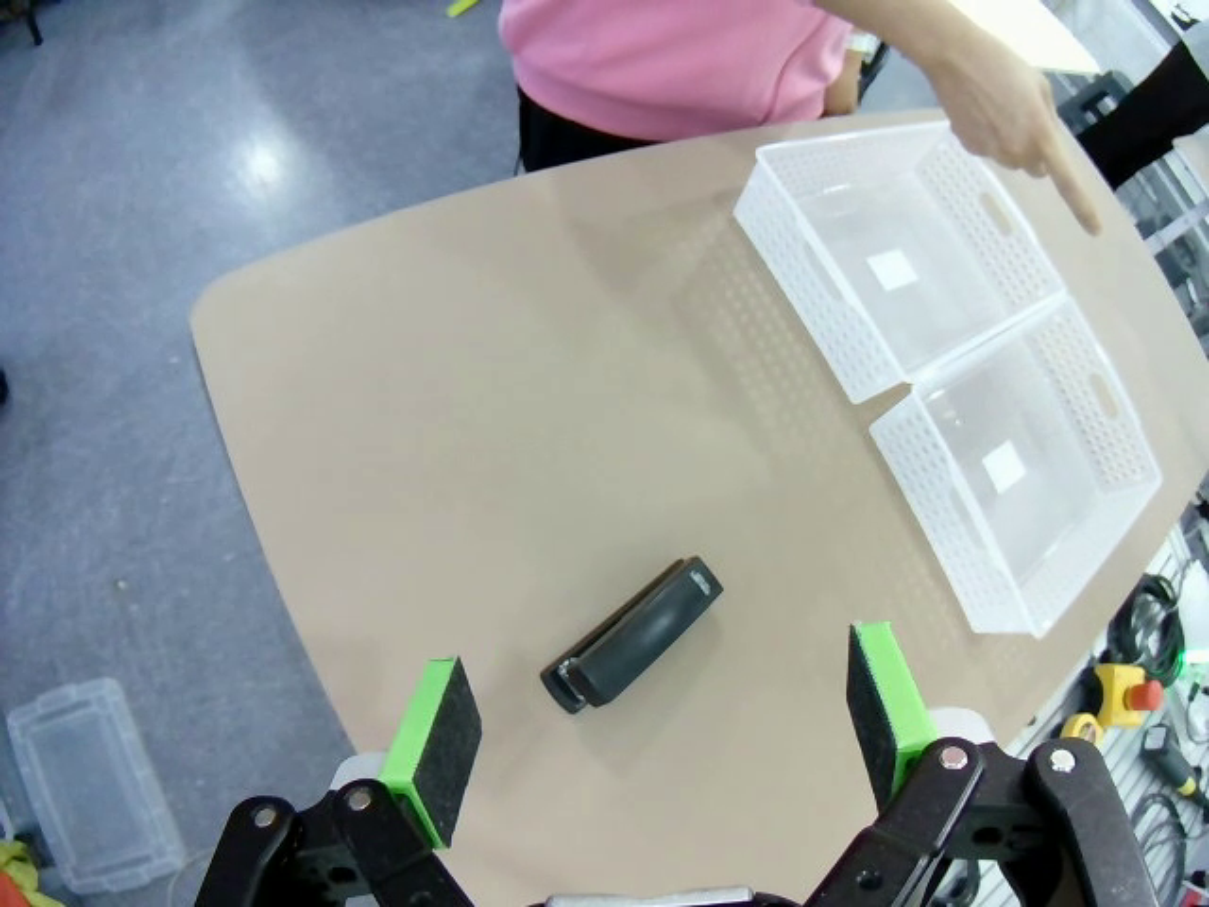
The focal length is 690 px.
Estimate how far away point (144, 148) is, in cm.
138.2
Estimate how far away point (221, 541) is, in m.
1.170
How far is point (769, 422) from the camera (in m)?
0.501
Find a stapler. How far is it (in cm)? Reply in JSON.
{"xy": [635, 656], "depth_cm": 37.3}
